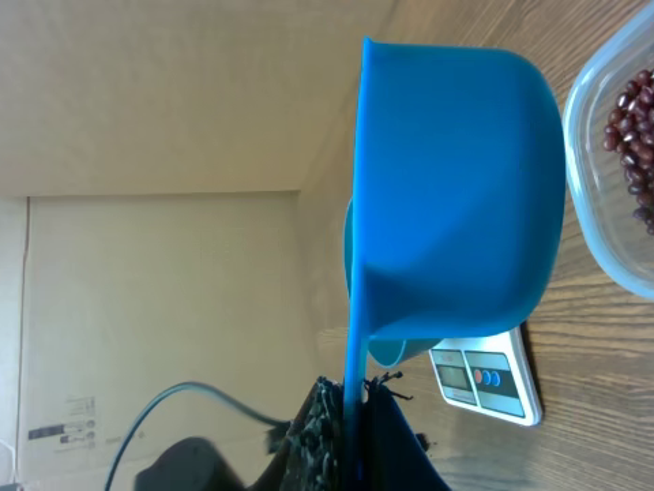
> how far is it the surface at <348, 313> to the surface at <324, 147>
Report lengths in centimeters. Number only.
33.4
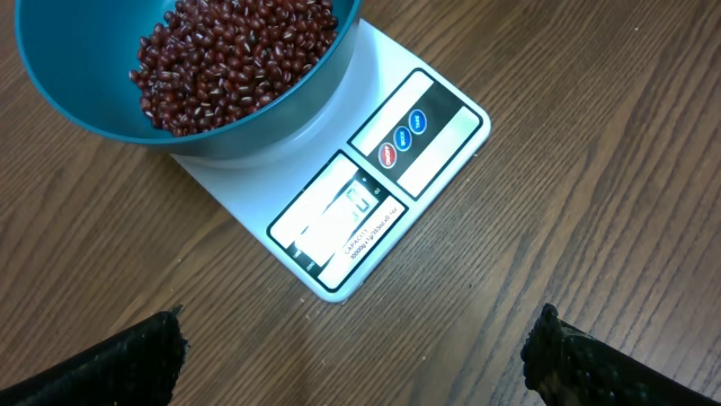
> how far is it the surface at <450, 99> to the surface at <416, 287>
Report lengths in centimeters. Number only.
11.8
